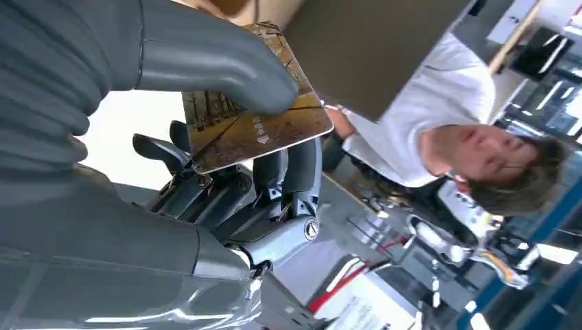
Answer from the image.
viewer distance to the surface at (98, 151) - 0.4 m
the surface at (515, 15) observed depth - 2.3 m
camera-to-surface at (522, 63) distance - 2.5 m
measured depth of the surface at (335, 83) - 0.4 m
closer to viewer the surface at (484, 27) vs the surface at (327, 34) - the surface at (327, 34)
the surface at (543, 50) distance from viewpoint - 2.4 m
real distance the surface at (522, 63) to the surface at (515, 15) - 0.4 m
